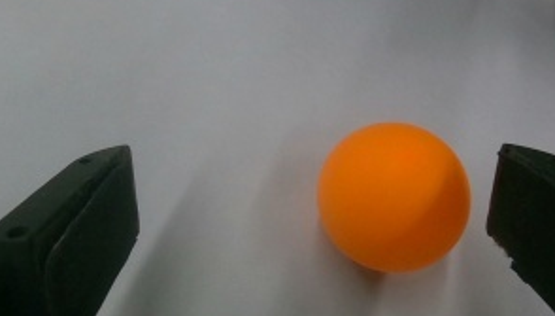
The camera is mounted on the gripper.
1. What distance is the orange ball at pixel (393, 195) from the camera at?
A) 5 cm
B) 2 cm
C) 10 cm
C
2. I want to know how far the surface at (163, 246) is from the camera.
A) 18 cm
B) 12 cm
B
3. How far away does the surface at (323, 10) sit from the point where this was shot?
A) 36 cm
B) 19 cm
B
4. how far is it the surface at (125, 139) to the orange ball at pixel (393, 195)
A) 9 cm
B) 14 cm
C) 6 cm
A
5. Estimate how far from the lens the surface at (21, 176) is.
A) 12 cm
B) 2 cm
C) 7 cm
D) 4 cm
A
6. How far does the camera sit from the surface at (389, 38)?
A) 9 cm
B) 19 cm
B
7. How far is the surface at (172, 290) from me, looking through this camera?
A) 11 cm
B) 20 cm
A
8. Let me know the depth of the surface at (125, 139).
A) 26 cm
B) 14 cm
B
